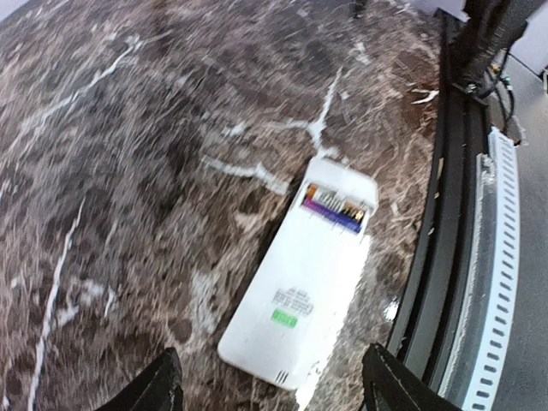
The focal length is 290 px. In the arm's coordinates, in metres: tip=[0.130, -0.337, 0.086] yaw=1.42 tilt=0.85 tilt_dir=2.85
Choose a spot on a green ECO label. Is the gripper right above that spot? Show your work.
Green ECO label: pixel (280, 317)
Where the gripper would land: (255, 351)
Gap right in the picture ≈ 0.014 m
Gap up in the picture ≈ 0.019 m
Picture right, in the arm's axes = (cos(yaw), sin(yaw)) = (cos(1.42), sin(1.42)) = (0.150, 0.989)
Picture up, in the arm's axes = (-sin(yaw), cos(yaw)) = (-0.989, 0.150)
Move = gap right · picture right + gap up · picture up = 0.014 · (0.150, 0.989) + 0.019 · (-0.989, 0.150) = (-0.017, 0.017) m
Goal = tip + move = (0.130, -0.337) + (-0.017, 0.017) = (0.113, -0.320) m
Length of the move = √((-0.017)² + 0.017²) = 0.024 m
Lined up (within 0.02 m)? 0.024 ≥ 0.02, so no
